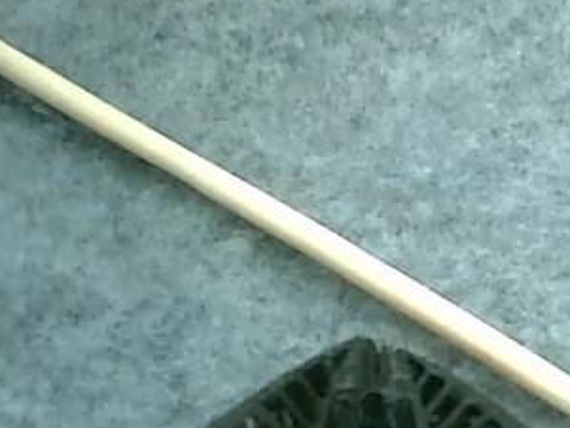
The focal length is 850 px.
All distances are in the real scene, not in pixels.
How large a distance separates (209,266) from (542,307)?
6.1 cm

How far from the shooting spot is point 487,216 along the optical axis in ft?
0.496

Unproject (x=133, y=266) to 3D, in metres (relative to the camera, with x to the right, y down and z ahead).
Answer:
(-0.027, 0.009, 0.163)

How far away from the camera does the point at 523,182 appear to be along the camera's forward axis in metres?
0.151

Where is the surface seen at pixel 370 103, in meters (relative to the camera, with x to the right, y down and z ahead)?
(0.016, -0.021, 0.161)

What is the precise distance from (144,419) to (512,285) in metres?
0.068

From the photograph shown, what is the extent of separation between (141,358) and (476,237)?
0.207 feet

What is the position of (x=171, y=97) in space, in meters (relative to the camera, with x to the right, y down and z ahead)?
(-0.021, -0.022, 0.169)

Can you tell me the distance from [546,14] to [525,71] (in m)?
0.012

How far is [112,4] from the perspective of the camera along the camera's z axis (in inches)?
6.99

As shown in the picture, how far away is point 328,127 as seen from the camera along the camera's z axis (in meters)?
0.161

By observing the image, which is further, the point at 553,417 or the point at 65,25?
the point at 65,25

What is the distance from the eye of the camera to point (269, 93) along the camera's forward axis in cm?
16.6

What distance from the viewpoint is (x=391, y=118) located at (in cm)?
16.0

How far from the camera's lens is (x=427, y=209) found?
15.4 centimetres

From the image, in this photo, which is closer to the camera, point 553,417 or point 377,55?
point 553,417

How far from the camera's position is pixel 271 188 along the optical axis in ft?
0.528

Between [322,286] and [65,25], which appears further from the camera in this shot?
[65,25]

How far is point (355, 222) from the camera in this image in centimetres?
15.6

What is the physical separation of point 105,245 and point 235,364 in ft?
0.110

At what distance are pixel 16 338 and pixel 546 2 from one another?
4.55 inches
